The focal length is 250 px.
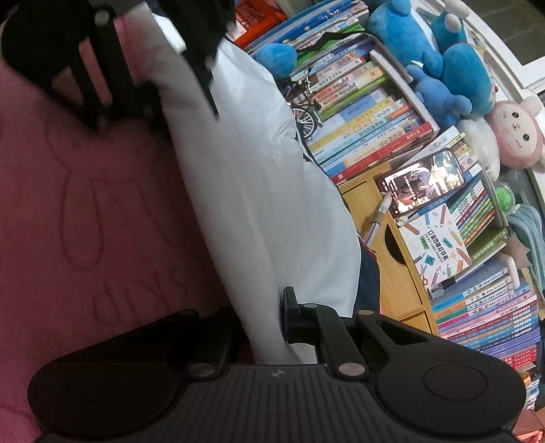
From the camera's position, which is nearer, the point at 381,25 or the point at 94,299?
the point at 94,299

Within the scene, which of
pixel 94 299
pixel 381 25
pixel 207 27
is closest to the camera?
pixel 94 299

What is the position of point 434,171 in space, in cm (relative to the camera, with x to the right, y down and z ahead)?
(27.0, -10.8, 37.8)

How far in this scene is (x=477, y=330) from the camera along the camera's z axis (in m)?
0.345

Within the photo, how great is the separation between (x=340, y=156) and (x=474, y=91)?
0.300m

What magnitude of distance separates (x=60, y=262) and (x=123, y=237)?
0.114ft

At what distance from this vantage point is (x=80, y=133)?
0.096 meters

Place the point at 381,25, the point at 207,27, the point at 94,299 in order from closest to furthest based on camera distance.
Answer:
1. the point at 94,299
2. the point at 207,27
3. the point at 381,25

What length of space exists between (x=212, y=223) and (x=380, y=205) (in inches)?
13.18

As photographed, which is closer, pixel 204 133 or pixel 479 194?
pixel 204 133

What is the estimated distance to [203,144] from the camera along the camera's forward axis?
95 mm

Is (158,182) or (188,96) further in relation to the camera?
(158,182)

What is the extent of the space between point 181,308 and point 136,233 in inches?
1.65

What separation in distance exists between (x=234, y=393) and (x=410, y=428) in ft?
0.123

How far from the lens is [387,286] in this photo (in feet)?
1.251

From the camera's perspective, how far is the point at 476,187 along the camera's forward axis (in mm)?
364

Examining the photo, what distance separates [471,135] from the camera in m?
0.359

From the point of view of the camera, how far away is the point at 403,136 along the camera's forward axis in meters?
0.361

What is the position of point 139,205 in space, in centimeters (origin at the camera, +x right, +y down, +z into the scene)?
(-7.2, -1.4, 11.7)

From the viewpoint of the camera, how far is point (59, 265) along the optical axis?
0.071 metres

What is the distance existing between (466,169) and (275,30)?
0.457m

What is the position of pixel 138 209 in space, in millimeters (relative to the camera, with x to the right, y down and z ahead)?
(-71, -13, 117)

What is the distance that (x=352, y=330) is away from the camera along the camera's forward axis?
8.2cm
